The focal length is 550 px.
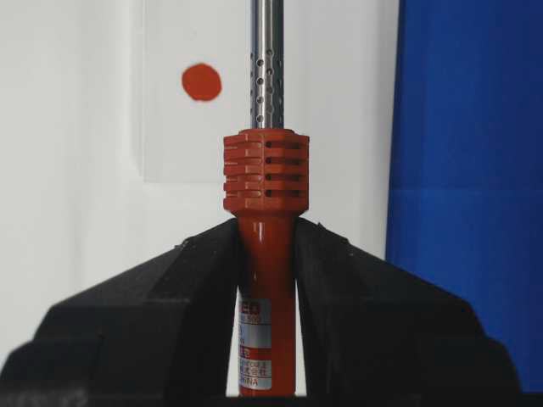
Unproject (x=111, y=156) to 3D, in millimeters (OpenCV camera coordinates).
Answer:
(-80, -28, 282)

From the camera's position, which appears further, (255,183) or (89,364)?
(255,183)

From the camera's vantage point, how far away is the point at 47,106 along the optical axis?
271mm

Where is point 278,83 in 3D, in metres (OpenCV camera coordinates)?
(0.003, -0.036, 0.154)

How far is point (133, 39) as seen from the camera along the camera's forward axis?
0.274m

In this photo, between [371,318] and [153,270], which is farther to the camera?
[153,270]

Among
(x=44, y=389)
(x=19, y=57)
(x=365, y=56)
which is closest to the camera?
(x=44, y=389)

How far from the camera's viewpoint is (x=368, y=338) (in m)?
0.076

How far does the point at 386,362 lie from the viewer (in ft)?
0.238

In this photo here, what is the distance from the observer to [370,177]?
32.5cm

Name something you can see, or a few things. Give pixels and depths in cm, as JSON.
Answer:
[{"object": "soldering iron", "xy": [265, 253], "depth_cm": 15.0}]

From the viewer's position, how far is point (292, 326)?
15.3cm

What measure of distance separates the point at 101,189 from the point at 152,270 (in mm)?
194

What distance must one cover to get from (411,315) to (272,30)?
10.0 cm

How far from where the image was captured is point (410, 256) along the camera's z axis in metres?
0.346

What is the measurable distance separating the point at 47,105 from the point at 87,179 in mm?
41

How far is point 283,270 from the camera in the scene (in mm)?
151

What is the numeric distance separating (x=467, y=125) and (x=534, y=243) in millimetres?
96
